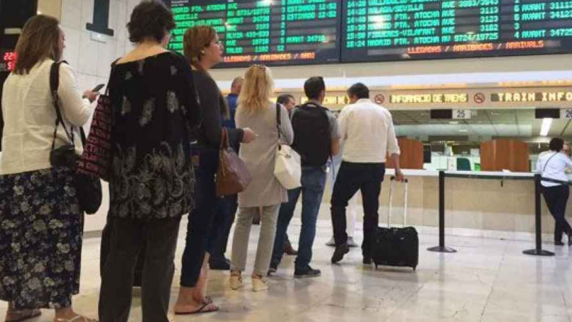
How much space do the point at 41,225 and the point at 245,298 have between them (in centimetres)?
124

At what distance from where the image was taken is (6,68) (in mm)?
6911

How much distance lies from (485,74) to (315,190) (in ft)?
11.4

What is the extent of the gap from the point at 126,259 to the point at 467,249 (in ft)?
14.7

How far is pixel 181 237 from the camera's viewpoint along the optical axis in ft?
19.6

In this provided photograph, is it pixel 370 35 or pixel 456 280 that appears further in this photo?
pixel 370 35

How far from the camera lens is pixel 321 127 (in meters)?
3.84

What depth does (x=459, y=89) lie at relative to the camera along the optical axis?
6468mm

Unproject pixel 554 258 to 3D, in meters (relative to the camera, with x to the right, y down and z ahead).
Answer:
(2.65, 0.97, 5.00)

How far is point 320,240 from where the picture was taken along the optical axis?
5896 mm

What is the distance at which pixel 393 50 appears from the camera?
6.24 metres

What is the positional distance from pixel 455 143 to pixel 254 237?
662 centimetres

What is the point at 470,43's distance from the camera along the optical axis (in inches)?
233

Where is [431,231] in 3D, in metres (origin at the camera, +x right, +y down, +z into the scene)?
(1.91, 0.92, 6.65)

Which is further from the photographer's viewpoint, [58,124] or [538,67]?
[538,67]

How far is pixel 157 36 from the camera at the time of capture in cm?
198

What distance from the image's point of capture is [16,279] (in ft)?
7.69

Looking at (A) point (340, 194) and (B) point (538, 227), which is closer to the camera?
(A) point (340, 194)

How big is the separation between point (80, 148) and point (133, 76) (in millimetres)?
848

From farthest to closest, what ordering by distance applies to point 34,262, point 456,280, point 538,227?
point 538,227 > point 456,280 > point 34,262

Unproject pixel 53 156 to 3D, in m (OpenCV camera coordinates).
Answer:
(-1.07, -0.02, 2.35)

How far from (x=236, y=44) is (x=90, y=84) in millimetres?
2225

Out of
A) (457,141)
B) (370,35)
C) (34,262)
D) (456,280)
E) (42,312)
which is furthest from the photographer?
(457,141)
